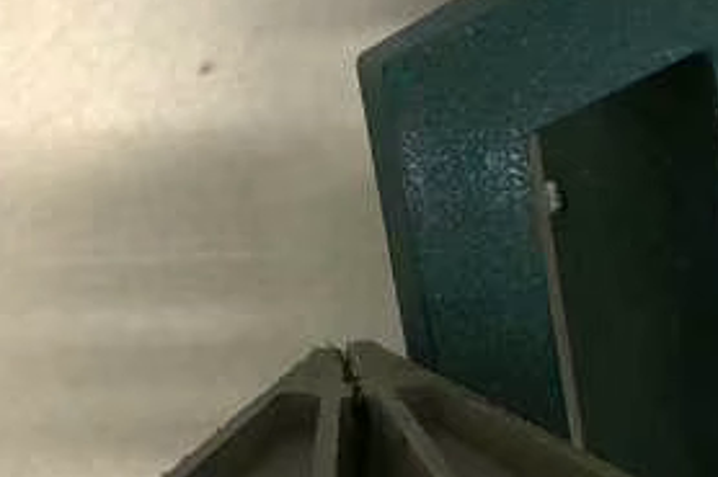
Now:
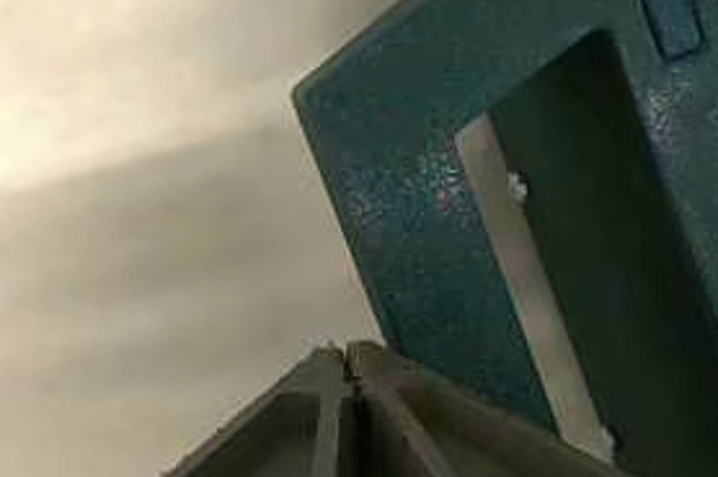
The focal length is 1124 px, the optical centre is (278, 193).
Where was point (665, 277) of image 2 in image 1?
moved
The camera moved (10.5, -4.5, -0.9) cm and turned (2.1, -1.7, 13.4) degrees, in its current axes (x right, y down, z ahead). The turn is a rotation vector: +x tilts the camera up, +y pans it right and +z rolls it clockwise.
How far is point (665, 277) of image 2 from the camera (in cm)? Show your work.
In image 1: it moved, so can't triangulate
Estimated depth ≈ 14.8 cm
